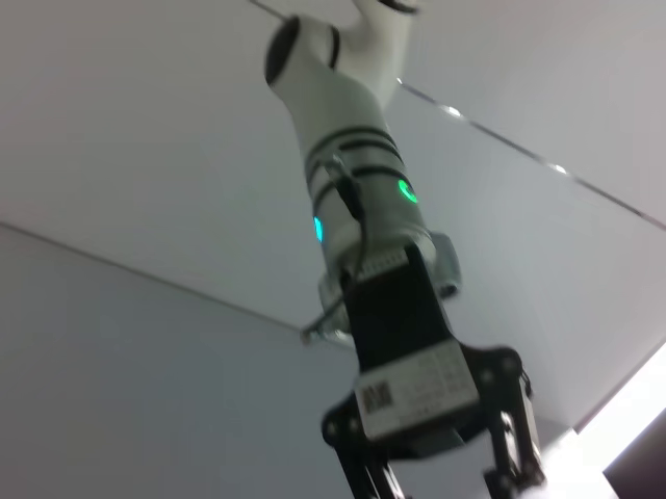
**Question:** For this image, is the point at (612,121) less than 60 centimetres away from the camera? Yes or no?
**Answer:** No.

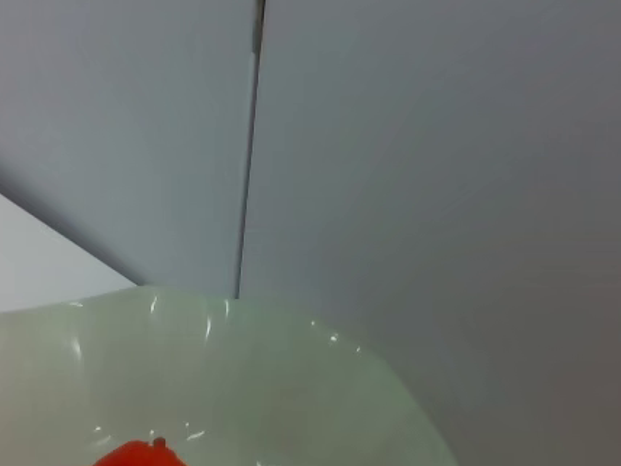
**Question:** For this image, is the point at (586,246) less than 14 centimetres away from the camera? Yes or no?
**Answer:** No.

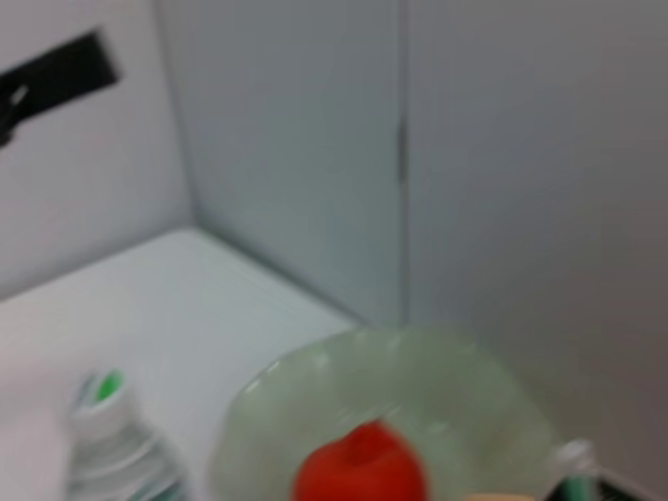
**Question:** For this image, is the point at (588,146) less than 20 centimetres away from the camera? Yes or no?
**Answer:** No.

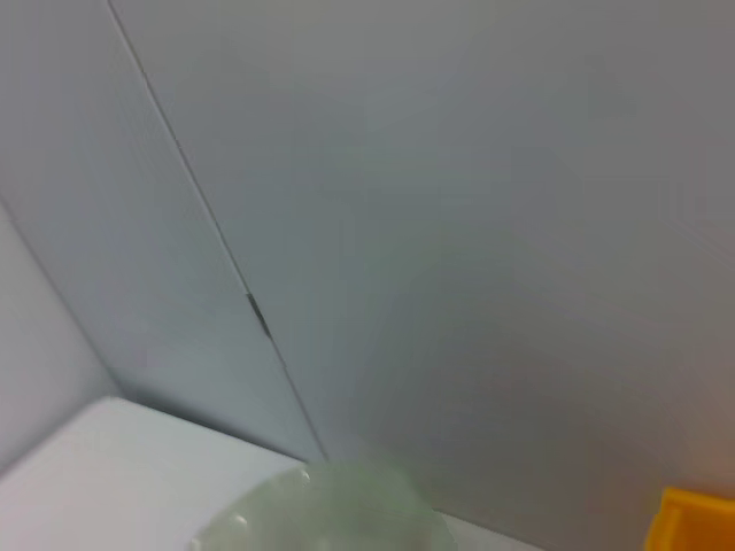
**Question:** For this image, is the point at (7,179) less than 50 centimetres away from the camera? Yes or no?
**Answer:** No.

